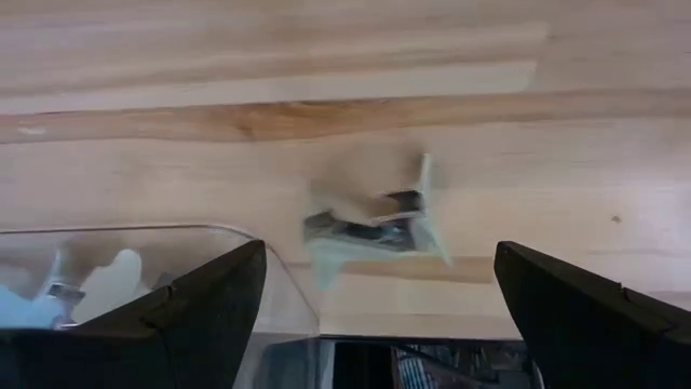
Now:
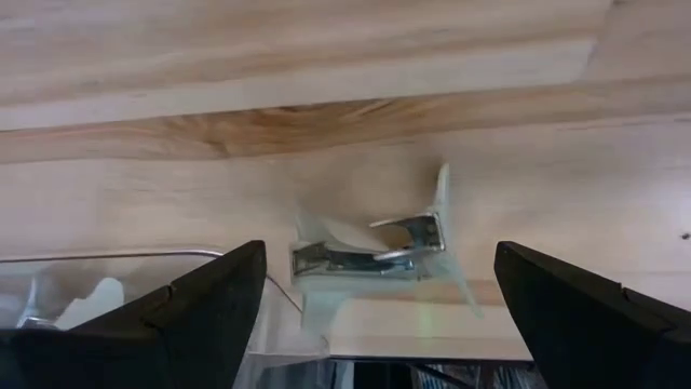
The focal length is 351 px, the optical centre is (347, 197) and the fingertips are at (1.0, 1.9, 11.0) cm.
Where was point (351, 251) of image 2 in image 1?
[350, 220]
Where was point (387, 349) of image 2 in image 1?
[372, 328]
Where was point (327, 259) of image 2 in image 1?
[331, 226]
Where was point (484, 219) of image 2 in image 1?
[457, 198]
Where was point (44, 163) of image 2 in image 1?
[91, 141]
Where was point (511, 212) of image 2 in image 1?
[477, 192]
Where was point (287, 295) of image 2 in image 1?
[289, 270]
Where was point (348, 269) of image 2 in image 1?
[347, 235]
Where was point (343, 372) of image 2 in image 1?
[328, 354]
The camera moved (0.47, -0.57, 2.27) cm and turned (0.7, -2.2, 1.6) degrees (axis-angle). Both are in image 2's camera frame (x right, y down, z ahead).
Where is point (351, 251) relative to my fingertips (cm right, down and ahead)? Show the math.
Same point in image 1: (350, 220)
Lens distortion: small
Corrected for the turn = (350, 220) rotated by (-0.7, 2.2, -1.6) degrees = (364, 224)
Parallax in y = 224 − 251 = -27 px
Pixels from centre = 224 − 197 = 27 px
Depth = (focal length × move down − pixels from centre × move ahead) ÷ parallax = (351 × (-0.57) − 27 × 2.27) ÷ (-27) = (-200.07 − 61.29) ÷ (-27) = -261.36 ÷ (-27) = 9.7 cm
Right of the camera = (x − centre x) × depth ÷ focal length = (351 − 347) × 9.7 ÷ 351 = 0.1 cm
Down from the camera = (y − centre y) × depth ÷ focal length = (251 − 197) × 9.7 ÷ 351 = 1.5 cm
Offset = (right, down, depth) − fingertips = (0.1, 1.5, 9.7) − (1.0, 1.9, 11.0) = (-0.9, -0.4, -1.3) cm
Is that point where the fingertips would close? yes
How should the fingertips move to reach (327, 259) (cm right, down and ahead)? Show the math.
Same point in image 1: (331, 226)
Lens distortion: small
Corrected for the turn = (331, 226) rotated by (-0.7, 2.2, -1.6) degrees = (345, 231)
Parallax in y = 231 − 259 = -28 px
Pixels from centre = 231 − 197 = 34 px
Depth = (focal length × move down − pixels from centre × move ahead) ÷ parallax = (351 × (-0.57) − 34 × 2.27) ÷ (-28) = (-200.07 − 77.18) ÷ (-28) = -277.25 ÷ (-28) = 9.9 cm
Right of the camera = (x − centre x) × depth ÷ focal length = (327 − 347) × 9.9 ÷ 351 = -0.6 cm
Down from the camera = (y − centre y) × depth ÷ focal length = (259 − 197) × 9.9 ÷ 351 = 1.7 cm
Offset = (right, down, depth) − fingertips = (-0.6, 1.7, 9.9) − (1.0, 1.9, 11.0) = (-1.6, -0.2, -1.1) cm
Is that point where the fingertips would close? yes
